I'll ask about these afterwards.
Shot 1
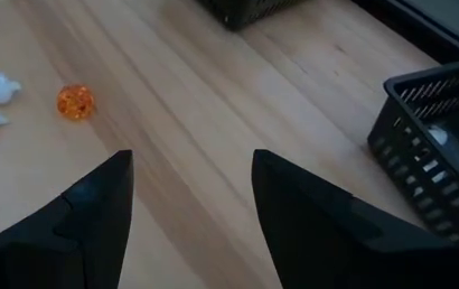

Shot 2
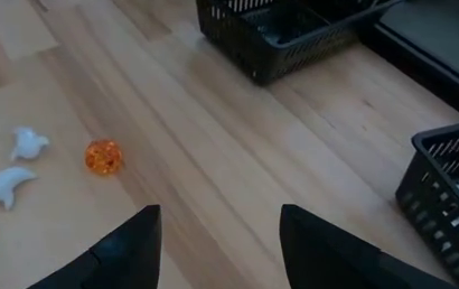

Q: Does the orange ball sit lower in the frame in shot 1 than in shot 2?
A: no
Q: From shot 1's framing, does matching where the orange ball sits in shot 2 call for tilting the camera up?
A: yes
